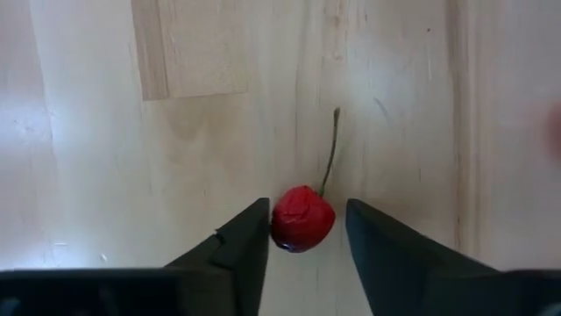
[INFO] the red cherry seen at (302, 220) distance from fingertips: 1.1 cm
